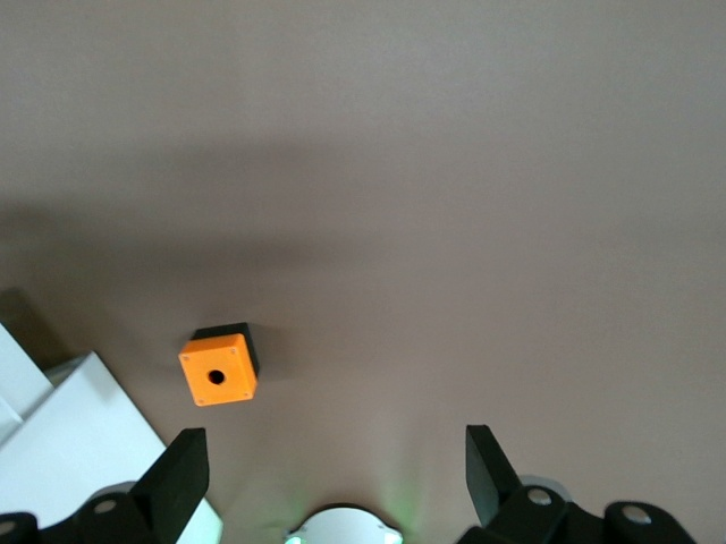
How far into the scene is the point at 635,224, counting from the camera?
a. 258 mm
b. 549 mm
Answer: b. 549 mm
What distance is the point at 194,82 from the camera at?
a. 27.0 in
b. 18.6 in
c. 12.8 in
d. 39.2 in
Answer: b. 18.6 in
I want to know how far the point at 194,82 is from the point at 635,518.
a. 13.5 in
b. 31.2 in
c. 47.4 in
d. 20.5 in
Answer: d. 20.5 in
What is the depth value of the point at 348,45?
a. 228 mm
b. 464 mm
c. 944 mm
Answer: b. 464 mm
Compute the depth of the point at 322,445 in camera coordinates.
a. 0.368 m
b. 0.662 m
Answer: b. 0.662 m
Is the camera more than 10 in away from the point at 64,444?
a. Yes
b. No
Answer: a. Yes
